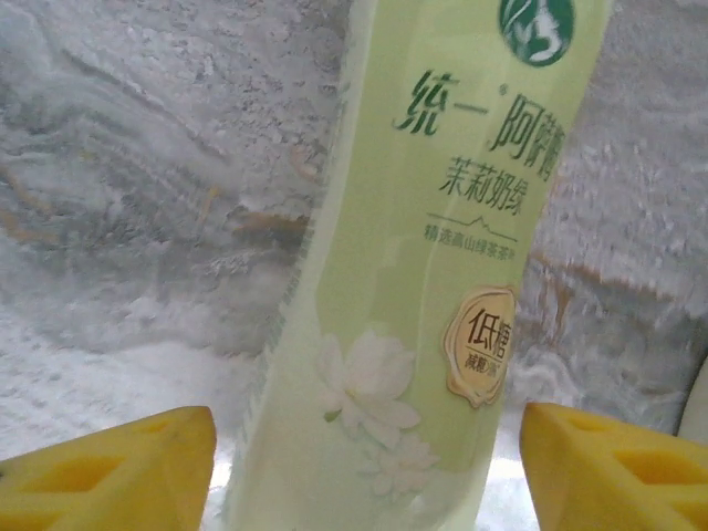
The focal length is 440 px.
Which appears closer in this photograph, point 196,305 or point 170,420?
point 170,420

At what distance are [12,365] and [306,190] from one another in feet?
0.36

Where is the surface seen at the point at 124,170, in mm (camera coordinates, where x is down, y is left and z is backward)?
(-30, 75, -137)

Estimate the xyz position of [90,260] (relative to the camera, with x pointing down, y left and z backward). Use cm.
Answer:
(-0.2, 8.6, -13.8)

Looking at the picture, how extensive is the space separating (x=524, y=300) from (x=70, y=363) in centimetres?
15.5

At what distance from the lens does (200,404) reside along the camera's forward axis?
0.15 m

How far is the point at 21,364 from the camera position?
5.45 inches

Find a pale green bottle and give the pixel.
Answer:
(443,276)

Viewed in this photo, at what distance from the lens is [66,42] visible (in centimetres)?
13.2

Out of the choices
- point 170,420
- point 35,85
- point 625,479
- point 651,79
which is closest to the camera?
point 625,479

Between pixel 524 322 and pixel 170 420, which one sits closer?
pixel 170 420

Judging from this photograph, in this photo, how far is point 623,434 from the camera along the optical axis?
0.07m

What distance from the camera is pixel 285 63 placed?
0.14m

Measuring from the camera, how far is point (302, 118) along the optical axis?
5.55 inches

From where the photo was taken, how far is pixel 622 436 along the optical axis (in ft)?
0.24

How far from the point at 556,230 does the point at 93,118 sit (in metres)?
0.16

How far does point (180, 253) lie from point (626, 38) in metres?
0.17

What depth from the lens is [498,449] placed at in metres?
0.16
